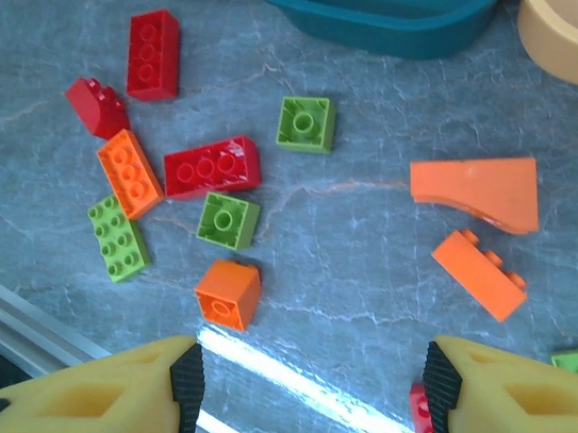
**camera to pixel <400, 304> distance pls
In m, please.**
0.253

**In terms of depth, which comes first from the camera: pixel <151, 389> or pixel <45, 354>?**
pixel <151, 389>

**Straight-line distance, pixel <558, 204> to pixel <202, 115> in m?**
0.246

